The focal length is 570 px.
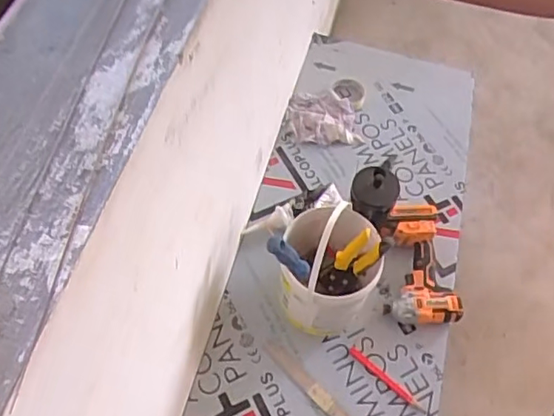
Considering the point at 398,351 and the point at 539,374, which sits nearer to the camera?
the point at 398,351

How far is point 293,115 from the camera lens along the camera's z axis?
4.534 feet

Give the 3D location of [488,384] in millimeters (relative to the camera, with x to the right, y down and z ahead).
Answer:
(523, 436, 1404)

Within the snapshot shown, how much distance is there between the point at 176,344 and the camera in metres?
0.822

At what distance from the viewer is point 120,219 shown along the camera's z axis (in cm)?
49.2

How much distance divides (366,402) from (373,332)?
0.131 meters

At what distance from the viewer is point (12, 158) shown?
472mm

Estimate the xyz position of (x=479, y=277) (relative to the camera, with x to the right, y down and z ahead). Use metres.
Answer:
(0.530, 0.181, 1.488)

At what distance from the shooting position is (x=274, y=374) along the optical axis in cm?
105.1

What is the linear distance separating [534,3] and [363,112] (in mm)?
1138

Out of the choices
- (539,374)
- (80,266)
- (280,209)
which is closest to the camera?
(80,266)

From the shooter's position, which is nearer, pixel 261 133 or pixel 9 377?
pixel 9 377

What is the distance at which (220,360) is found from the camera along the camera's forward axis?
106.6 centimetres

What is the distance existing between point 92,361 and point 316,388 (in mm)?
607

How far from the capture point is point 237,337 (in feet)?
3.580

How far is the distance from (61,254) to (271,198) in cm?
87.5

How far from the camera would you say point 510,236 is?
1.552 metres

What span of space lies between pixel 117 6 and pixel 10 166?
18.8 cm

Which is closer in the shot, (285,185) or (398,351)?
(398,351)

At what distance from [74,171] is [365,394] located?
0.740m

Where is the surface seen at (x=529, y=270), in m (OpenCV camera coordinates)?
(0.676, 0.168, 1.524)

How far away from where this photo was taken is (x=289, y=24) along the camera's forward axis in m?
0.942

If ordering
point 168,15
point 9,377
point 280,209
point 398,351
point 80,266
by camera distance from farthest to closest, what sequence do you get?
point 280,209
point 398,351
point 168,15
point 80,266
point 9,377
